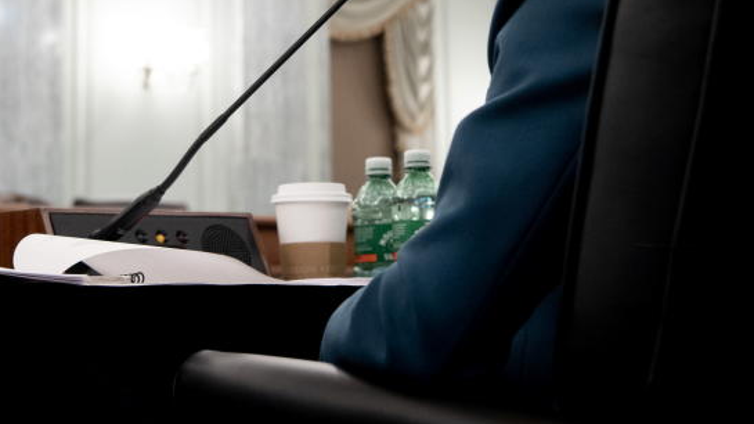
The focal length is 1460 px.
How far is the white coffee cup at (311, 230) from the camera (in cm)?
213.9
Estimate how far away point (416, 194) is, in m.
2.254
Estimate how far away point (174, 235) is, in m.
1.941
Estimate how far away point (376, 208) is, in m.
2.242
